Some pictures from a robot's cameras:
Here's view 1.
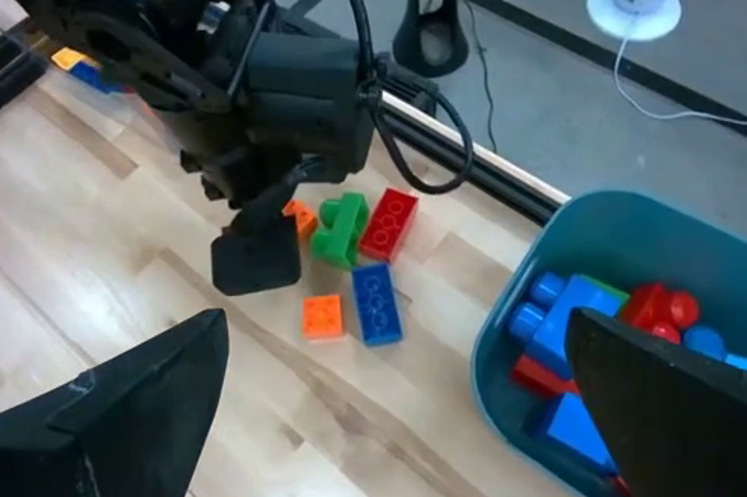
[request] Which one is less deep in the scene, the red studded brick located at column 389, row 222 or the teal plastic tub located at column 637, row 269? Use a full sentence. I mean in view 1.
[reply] Comparing the red studded brick located at column 389, row 222 and the teal plastic tub located at column 637, row 269, the smaller distance from the camera belongs to the teal plastic tub.
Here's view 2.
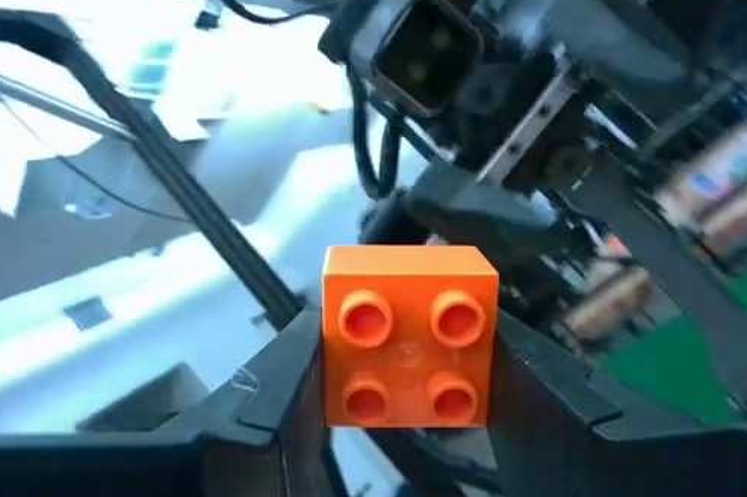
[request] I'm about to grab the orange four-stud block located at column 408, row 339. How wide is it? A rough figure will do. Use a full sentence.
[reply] A grasp on the orange four-stud block located at column 408, row 339 requires a jaw opening of about 3 centimeters.
